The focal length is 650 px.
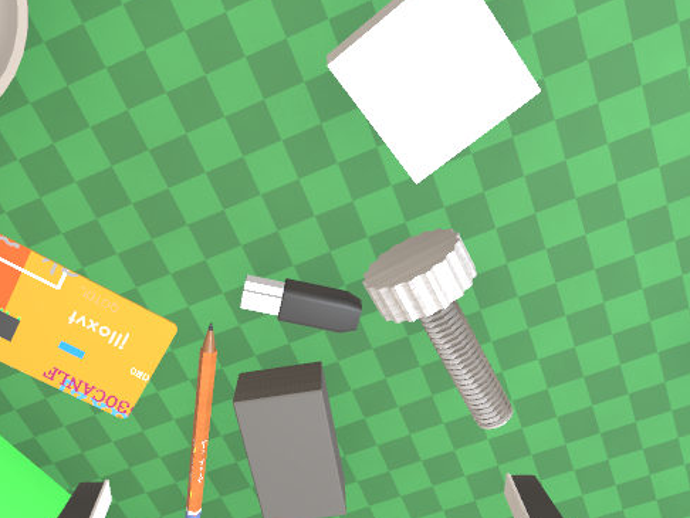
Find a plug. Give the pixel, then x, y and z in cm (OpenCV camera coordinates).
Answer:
[303,302], at (-1.6, 1.7, 24.6)

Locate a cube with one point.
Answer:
(432, 70)

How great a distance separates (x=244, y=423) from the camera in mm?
253

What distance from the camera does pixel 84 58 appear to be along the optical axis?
225 mm

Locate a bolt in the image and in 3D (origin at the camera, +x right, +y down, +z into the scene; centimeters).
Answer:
(430, 287), at (2.9, 1.0, 21.9)

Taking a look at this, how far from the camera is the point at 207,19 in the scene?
0.222 m

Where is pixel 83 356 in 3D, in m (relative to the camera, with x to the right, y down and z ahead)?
(-0.110, 0.041, 0.266)

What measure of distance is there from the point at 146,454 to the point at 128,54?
0.561 ft

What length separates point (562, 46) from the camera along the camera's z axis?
230 millimetres

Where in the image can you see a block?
(290, 443)

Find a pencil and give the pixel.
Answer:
[200, 430]

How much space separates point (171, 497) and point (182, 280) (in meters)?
0.111

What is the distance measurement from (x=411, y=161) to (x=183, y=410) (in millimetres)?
154

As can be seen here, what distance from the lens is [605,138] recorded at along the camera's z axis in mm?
241

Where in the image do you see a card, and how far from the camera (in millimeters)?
(54,324), 260 millimeters

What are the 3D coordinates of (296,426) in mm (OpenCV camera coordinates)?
(-20, 67, 254)

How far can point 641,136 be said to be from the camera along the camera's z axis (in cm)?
24.2

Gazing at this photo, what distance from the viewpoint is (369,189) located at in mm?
245

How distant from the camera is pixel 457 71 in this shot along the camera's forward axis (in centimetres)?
18.9
